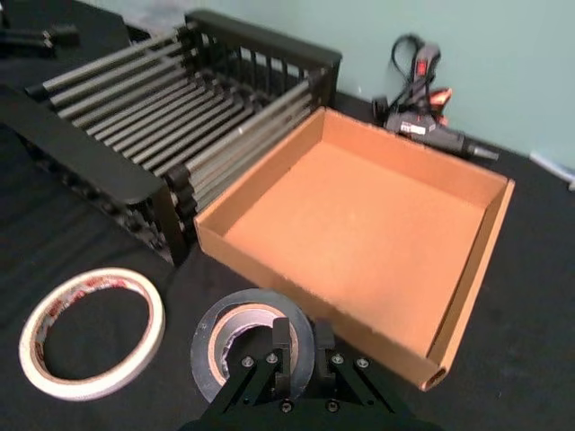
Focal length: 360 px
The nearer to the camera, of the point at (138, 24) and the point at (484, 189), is the point at (484, 189).
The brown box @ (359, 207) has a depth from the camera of 339 millimeters.
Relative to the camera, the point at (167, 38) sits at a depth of 416 millimeters.
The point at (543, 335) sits 259 millimeters from the camera.
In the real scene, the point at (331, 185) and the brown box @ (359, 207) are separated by 39 millimeters, point to point.
